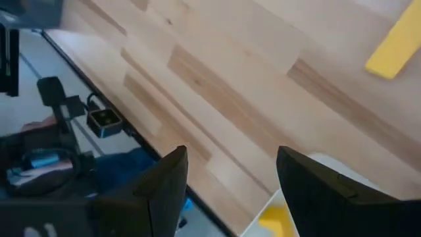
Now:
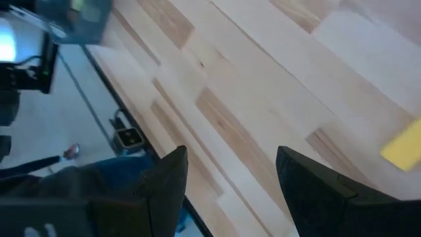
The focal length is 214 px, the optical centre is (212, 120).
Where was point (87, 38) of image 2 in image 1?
[46, 22]
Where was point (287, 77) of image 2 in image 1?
[257, 11]
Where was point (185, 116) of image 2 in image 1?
[160, 83]
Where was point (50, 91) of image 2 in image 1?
[18, 92]
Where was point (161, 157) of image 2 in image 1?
[142, 134]
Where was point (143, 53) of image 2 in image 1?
[106, 26]
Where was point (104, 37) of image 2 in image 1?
[63, 18]
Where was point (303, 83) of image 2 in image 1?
[275, 13]
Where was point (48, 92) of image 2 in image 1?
[17, 94]
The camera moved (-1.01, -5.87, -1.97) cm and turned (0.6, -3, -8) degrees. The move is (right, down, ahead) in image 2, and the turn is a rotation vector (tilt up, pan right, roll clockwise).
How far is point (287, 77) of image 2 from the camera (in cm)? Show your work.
Match in image 1: (257, 11)
Lens distortion: small
Without the rotation = (257, 11) rotated by (-0.6, 3, 8) degrees = (283, 20)
Disparity in y = 20 − 77 = -57 px
Pixels from centre = 20 − 120 = -100 px
Depth = (focal length × move down − pixels from centre × move ahead) / disparity = (214 × (-5.87) − (-100) × (-1.97)) / (-57) = (-1256.18 − 197) / (-57) = -1453.18 / (-57) = 25.5 cm
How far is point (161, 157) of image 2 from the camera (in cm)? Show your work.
Match in image 1: (142, 134)
Lens distortion: small
Without the rotation = (142, 134) rotated by (-0.6, 3, 8) degrees = (153, 127)
Disparity in y = 127 − 157 = -30 px
Pixels from centre = 127 − 120 = 7 px
Depth = (focal length × move down − pixels from centre × move ahead) / disparity = (214 × (-5.87) − 7 × (-1.97)) / (-30) = (-1256.18 − (-13.79)) / (-30) = -1242.39 / (-30) = 41.4 cm
